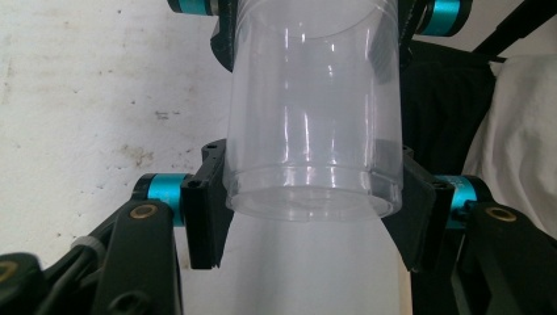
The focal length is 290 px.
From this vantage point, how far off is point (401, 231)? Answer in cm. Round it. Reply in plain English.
9 cm, roughly.
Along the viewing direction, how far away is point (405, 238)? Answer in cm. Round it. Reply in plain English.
I'd estimate 9 cm.
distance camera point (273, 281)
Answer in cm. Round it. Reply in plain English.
18 cm.
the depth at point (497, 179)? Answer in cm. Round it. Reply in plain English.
About 31 cm.
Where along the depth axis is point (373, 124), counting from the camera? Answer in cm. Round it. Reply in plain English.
8 cm from the camera.
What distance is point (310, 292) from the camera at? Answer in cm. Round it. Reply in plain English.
That's 18 cm.
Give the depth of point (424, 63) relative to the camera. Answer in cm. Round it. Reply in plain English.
Maybe 37 cm.
